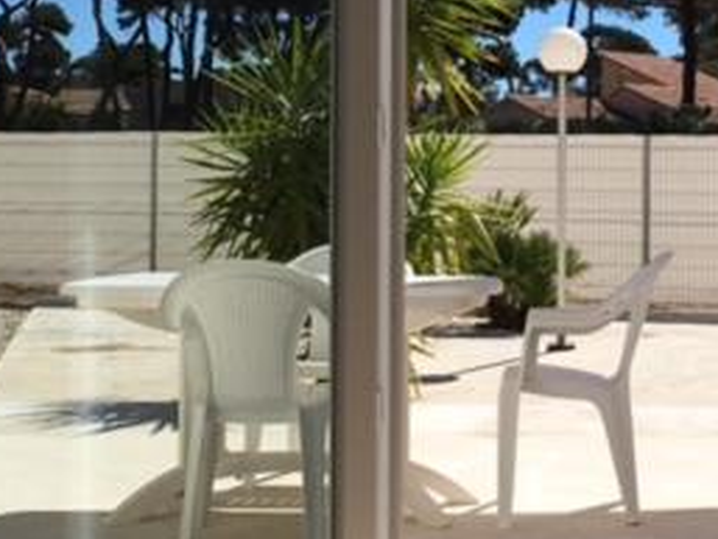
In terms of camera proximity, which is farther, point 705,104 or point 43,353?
point 705,104

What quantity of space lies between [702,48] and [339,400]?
15979 mm

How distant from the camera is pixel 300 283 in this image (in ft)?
8.63

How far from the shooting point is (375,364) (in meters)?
2.61

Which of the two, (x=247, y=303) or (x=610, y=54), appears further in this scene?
(x=610, y=54)

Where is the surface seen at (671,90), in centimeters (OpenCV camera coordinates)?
(389, -222, 1768)

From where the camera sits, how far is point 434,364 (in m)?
8.48

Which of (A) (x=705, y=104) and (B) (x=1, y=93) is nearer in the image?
(B) (x=1, y=93)

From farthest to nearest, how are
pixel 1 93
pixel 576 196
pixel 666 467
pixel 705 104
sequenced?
1. pixel 705 104
2. pixel 576 196
3. pixel 666 467
4. pixel 1 93

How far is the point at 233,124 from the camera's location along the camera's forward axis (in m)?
2.59

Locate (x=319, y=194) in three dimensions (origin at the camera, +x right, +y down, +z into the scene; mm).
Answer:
(-68, -136, 2613)

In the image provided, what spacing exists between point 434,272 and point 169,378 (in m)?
2.99

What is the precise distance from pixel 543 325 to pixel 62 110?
230cm

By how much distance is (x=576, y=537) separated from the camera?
4296mm

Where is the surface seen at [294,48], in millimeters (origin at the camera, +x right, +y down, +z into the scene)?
(-114, -394, 2595)

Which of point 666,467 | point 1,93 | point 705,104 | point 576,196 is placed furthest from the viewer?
point 705,104

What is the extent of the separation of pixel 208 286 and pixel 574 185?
8874 millimetres

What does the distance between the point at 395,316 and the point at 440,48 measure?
2.49 m

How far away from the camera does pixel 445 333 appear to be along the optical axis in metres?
10.1

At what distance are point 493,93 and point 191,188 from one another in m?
13.9

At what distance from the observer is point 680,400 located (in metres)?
7.05

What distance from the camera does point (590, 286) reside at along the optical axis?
11.1m

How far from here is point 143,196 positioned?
2543 mm
